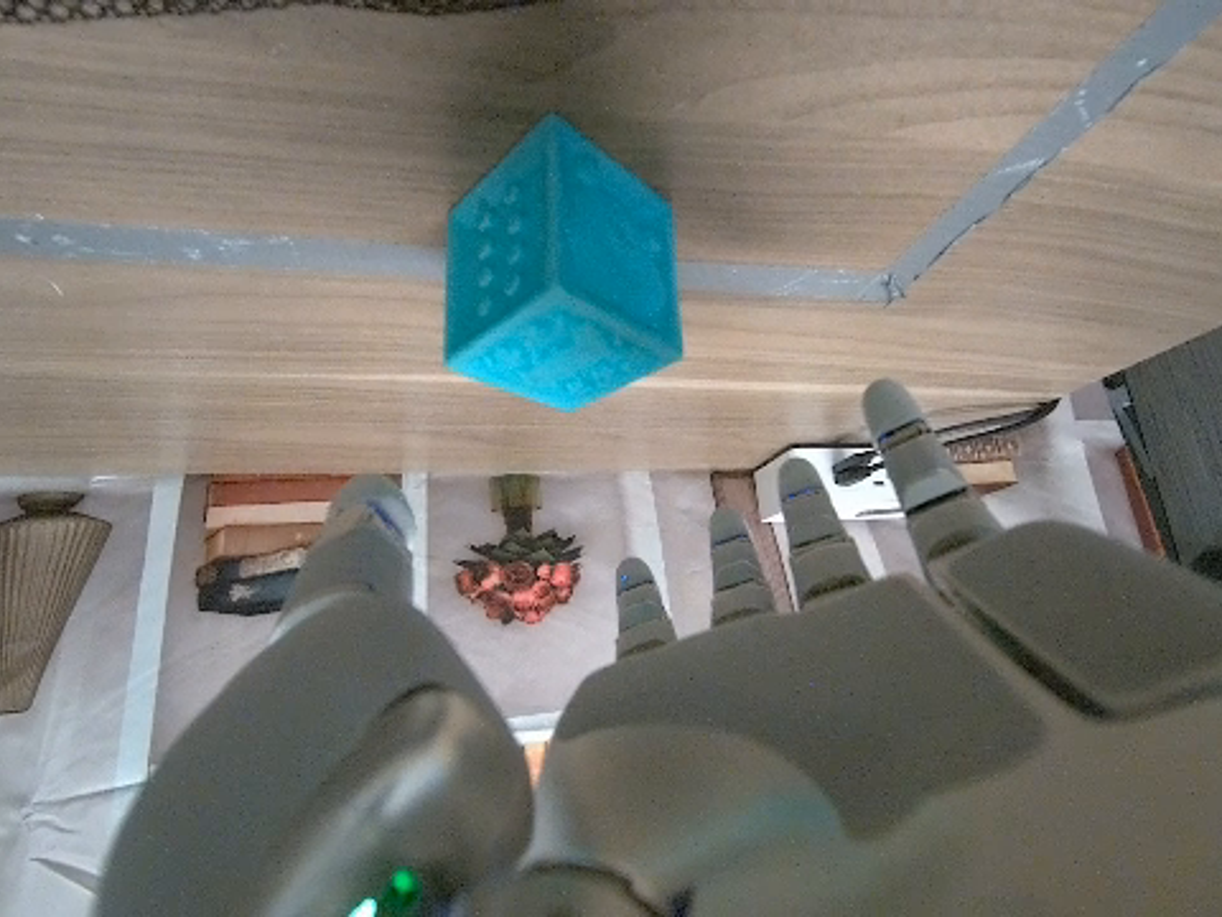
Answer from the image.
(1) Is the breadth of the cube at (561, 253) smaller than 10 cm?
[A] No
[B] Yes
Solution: B
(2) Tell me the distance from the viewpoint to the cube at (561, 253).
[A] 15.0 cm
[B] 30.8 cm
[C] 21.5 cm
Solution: A
